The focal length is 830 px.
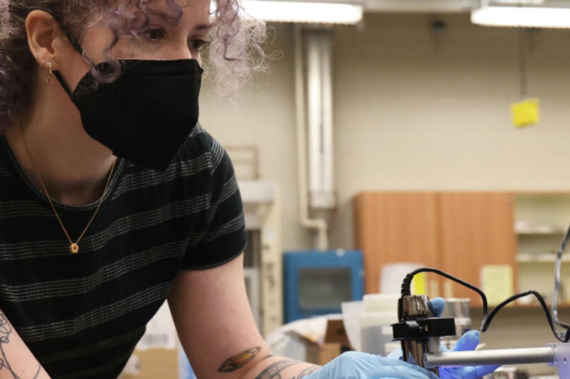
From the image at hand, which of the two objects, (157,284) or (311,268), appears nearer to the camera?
(157,284)

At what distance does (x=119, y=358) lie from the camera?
4.17ft

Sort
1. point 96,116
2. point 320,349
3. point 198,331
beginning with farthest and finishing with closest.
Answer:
point 320,349, point 198,331, point 96,116

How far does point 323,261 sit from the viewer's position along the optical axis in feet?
17.9

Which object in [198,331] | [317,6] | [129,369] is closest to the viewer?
[198,331]

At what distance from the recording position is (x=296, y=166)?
6266mm

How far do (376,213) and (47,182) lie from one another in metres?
4.62

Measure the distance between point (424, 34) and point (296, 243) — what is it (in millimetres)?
1940

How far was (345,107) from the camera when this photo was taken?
6.33m

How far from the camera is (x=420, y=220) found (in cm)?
571

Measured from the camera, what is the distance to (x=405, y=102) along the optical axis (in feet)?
21.1

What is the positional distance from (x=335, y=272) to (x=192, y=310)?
4280mm

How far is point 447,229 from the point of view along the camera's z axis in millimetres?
5714

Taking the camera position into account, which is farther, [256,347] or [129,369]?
[129,369]

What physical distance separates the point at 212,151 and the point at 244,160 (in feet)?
16.0

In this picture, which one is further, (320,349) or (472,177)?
(472,177)

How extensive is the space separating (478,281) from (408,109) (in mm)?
1478

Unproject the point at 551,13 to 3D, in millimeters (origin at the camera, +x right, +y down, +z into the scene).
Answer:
(1595, -1054, 4963)

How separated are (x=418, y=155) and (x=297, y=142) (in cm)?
96

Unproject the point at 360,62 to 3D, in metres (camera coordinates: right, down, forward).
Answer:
(0.59, -0.98, 6.39)

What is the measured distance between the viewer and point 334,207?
614cm

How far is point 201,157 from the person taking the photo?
1.30 m

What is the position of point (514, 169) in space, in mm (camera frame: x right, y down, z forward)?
(1801, -157, 6517)
